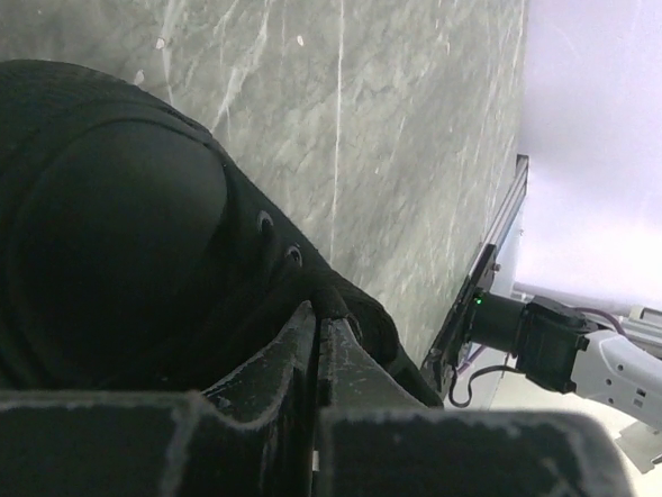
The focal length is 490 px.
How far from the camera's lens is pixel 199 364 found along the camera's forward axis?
0.133 meters

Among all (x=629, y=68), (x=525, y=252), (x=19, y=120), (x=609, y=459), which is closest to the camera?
(x=609, y=459)

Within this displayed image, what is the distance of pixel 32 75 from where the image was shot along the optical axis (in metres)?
0.094

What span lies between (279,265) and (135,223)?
0.159 feet

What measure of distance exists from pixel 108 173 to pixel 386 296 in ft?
0.908

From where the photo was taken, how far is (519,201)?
0.746 metres

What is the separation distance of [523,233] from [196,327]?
79.5 cm

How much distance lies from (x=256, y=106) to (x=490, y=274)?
51.0 centimetres

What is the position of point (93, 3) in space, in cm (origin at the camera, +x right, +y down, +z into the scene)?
(-6.3, -6.5, 13.0)

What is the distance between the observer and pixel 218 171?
12.6 centimetres

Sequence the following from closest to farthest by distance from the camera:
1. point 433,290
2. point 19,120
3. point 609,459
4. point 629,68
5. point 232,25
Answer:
point 609,459
point 19,120
point 232,25
point 433,290
point 629,68

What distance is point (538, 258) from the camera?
85.8 cm

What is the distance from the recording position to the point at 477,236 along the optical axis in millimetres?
565

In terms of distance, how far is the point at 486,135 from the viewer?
1.647ft

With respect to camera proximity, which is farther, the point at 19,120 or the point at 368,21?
the point at 368,21

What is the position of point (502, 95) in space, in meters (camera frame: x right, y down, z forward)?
(0.189, -0.168, 0.527)

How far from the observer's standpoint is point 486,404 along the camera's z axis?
0.983m

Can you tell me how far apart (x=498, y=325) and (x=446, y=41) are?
0.325 metres

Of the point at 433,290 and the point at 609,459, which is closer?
the point at 609,459

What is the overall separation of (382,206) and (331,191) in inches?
2.73

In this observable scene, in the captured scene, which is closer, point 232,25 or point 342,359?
point 342,359

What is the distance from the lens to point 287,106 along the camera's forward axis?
21.0 cm

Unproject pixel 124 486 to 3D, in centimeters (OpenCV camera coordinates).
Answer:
(-1.3, 1.5, 3.1)
